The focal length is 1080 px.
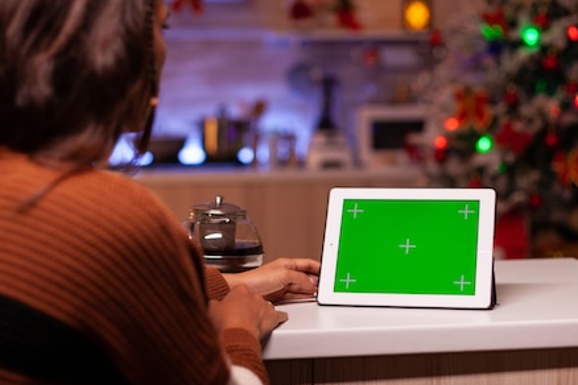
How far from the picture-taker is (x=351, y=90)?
5.61 meters

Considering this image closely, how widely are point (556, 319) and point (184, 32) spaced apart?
419 centimetres

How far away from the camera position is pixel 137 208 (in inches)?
41.7

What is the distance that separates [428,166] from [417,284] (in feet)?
11.4

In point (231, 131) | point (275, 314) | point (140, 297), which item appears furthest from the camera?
point (231, 131)

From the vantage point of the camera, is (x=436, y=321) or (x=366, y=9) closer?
(x=436, y=321)

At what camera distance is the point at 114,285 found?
3.41 ft

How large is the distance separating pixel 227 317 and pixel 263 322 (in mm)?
57

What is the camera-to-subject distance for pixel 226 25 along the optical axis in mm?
5506

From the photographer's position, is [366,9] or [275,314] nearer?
[275,314]

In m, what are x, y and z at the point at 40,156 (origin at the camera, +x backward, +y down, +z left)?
(-1.08, -0.04, 0.25)

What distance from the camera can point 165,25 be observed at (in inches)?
49.8

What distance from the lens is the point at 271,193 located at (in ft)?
16.5

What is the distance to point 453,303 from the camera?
157 cm

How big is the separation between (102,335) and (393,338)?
0.53 meters

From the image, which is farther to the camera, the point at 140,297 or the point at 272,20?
the point at 272,20

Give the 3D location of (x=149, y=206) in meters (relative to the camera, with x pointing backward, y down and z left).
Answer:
(-1.07, 0.01, 0.14)

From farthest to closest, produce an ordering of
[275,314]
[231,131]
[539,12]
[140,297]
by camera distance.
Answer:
[231,131], [539,12], [275,314], [140,297]

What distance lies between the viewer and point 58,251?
1031 mm

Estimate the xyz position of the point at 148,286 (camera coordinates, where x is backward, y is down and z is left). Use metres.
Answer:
(-1.06, 0.09, 0.14)

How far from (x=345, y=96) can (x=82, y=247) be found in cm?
464

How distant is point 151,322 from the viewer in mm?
1058

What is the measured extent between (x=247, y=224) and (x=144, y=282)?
79 centimetres
